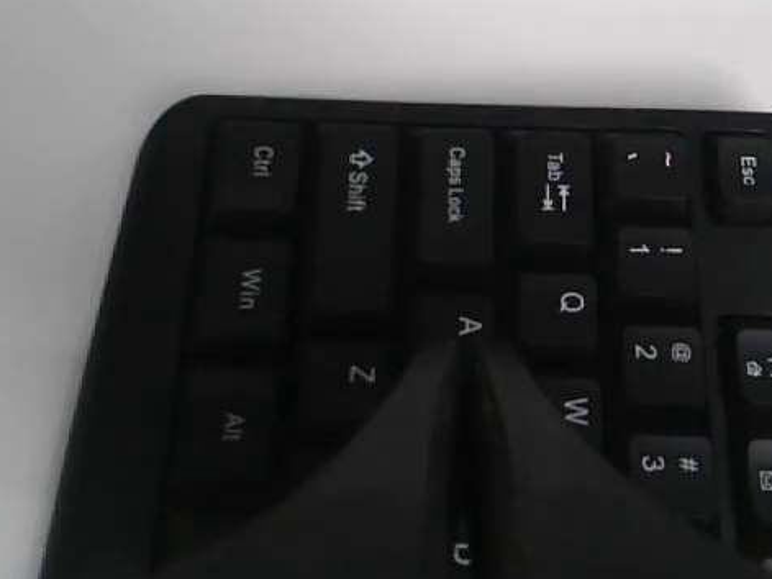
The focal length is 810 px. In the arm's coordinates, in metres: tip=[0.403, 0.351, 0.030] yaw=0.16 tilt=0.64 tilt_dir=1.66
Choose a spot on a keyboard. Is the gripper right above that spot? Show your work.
Keyboard: at (654, 253)
Where the gripper would land: (447, 441)
Error right in the image ≈ 0.037 m
Error up in the image ≈ 0.034 m
Image right, in the arm's axes = (cos(yaw), sin(yaw)) = (cos(0.16), sin(0.16)) = (0.987, 0.159)
Image up, in the arm's axes = (-sin(yaw), cos(yaw)) = (-0.159, 0.987)
Move = error right · image right + error up · image up = 0.037 · (0.987, 0.159) + 0.034 · (-0.159, 0.987) = (0.031, 0.039) m
Goal = tip + move = (0.403, 0.351) + (0.031, 0.039) = (0.434, 0.390) m
Distance to move = √(0.031² + 0.039²) = 0.050 m
Lined up (within 0.02 m)? 0.050 ≥ 0.02, so no
